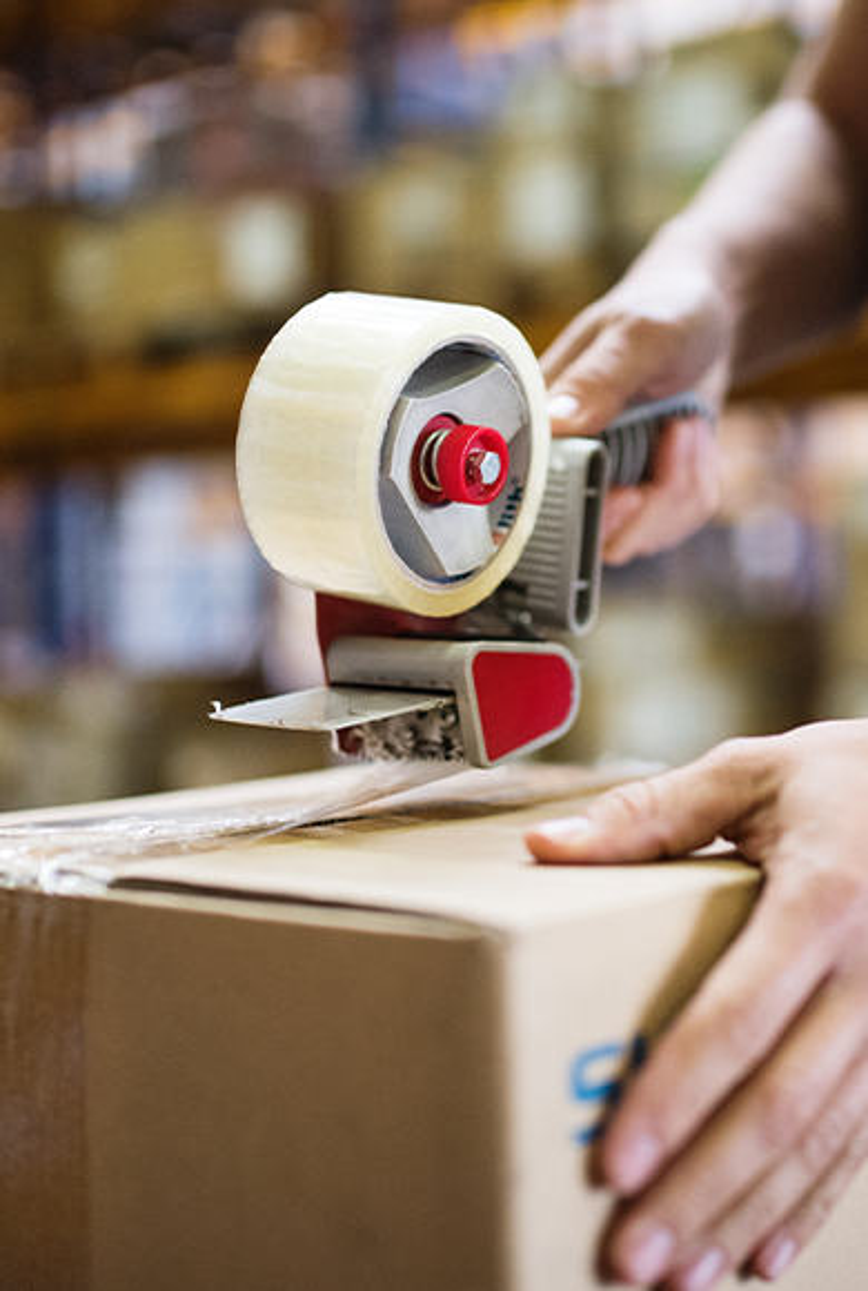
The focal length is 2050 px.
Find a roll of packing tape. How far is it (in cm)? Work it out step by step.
Position in the image: (383, 450)
Endpoints: (377, 297), (412, 610)
Size in the image = √((412 − 377)² + (610 − 297)²) = 315 px
Real size ≈ 9.6 cm
Depth = focal length × real size ÷ size in the image = 2050 × 9.6 ÷ 315 = 62.5 cm
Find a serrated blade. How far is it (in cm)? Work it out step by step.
Position in the image: (330, 706)
Endpoints: (210, 715), (452, 700)
Size in the image = √((452 − 210)² + (715 − 700)²) = 242 px
Real size ≈ 7.6 cm
Depth = focal length × real size ÷ size in the image = 2050 × 7.6 ÷ 242 = 64.4 cm
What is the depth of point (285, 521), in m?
0.628
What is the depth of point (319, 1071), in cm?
51.8
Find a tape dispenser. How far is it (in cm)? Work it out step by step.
Position in the image: (430, 524)
Endpoints: (381, 297), (479, 764)
Size in the image = √((479 − 381)² + (764 − 297)²) = 477 px
Real size ≈ 14.9 cm
Depth = focal length × real size ÷ size in the image = 2050 × 14.9 ÷ 477 = 64.0 cm
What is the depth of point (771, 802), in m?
0.562
